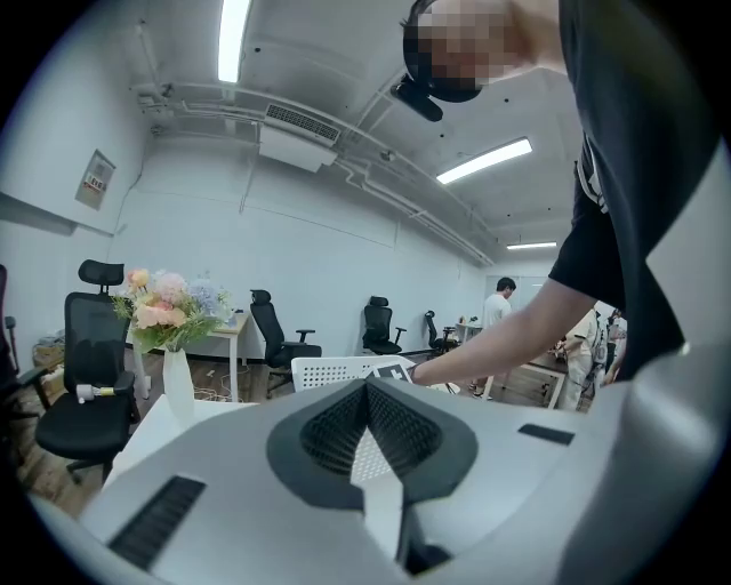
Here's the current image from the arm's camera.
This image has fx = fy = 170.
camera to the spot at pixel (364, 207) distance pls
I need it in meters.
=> 2.87
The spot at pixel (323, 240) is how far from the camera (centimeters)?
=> 255
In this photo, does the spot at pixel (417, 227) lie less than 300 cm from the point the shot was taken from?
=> no
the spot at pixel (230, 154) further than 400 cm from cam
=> no
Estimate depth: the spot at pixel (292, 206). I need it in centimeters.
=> 226
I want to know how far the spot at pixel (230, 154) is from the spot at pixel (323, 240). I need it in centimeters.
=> 192
